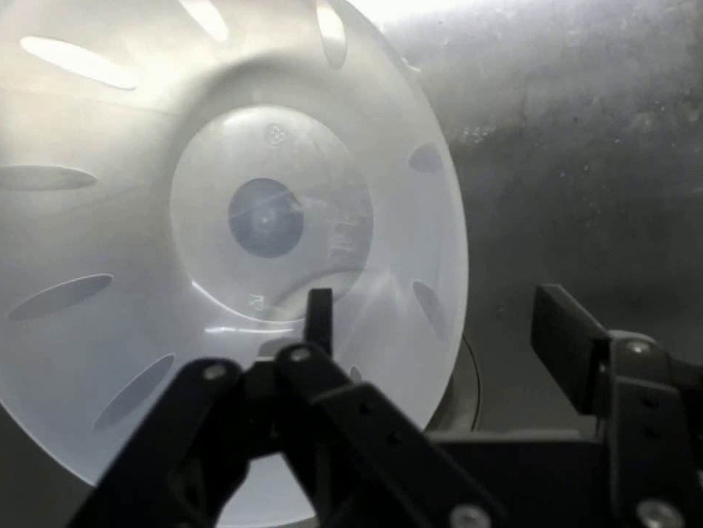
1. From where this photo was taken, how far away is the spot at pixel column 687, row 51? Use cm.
19.1 cm
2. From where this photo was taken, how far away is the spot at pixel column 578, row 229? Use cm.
21.6 cm
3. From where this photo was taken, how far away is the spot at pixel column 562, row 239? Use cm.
21.9 cm
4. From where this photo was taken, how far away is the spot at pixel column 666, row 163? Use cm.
20.1 cm
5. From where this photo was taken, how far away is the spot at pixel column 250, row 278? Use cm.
24.6 cm
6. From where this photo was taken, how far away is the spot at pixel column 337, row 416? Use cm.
9.0 cm
